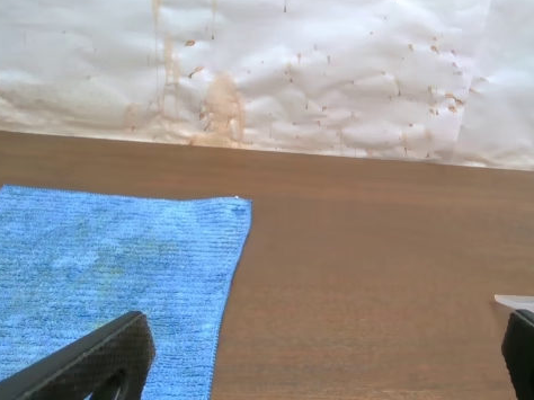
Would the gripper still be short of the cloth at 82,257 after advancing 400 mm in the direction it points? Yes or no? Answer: No.
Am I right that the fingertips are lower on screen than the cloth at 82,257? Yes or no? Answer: Yes.
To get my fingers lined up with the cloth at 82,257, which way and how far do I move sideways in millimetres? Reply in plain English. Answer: About 241 mm to the left, I think.
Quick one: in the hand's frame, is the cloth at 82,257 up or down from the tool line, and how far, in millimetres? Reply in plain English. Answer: The gripper should go 132 mm down.
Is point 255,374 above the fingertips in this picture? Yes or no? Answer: No.
